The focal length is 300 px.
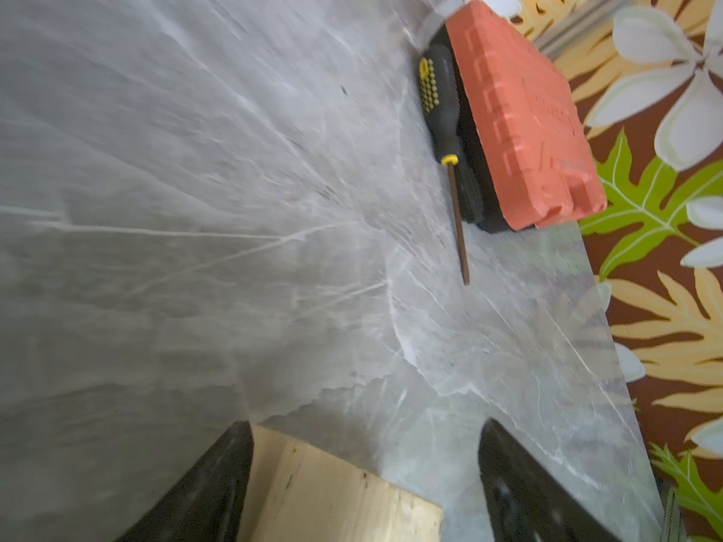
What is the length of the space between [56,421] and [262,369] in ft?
0.206

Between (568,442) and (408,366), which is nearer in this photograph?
(408,366)

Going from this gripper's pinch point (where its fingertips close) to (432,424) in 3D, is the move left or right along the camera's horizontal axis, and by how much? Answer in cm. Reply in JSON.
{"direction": "right", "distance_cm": 4.3}

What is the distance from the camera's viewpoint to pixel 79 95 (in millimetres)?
114

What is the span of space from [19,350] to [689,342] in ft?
2.359

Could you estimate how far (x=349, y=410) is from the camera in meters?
0.155

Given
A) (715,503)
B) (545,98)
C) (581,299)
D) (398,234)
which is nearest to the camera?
(398,234)

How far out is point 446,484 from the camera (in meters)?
0.185

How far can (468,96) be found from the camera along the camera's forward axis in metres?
0.261

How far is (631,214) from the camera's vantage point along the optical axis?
50.4cm

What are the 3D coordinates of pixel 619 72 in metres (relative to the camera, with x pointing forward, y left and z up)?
(0.498, -0.430, 0.310)

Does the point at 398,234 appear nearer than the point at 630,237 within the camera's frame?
Yes

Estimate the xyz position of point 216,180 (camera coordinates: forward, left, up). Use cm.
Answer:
(13.9, 6.6, 3.8)

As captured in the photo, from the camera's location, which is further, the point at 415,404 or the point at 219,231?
the point at 415,404

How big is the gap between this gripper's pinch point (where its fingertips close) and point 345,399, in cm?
6.1

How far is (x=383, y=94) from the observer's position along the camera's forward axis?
0.776ft

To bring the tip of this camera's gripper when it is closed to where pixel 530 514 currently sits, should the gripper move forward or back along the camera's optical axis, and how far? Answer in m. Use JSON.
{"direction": "back", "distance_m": 0.027}

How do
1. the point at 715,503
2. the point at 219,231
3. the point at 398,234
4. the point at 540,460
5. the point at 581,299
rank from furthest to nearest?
the point at 715,503 > the point at 581,299 > the point at 540,460 > the point at 398,234 > the point at 219,231

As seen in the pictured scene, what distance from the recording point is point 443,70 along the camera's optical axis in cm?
25.2

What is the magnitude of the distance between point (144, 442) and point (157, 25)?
0.163 metres

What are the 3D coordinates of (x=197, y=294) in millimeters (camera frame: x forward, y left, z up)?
(123, 66, -9)

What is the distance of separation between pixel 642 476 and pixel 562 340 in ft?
0.850

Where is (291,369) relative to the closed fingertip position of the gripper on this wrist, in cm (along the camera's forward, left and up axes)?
(4.5, 3.3, 0.7)

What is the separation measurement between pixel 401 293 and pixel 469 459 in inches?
4.49

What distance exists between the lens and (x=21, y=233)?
3.79 inches

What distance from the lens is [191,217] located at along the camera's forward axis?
5.07 inches

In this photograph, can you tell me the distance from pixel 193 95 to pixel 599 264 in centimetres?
65.2
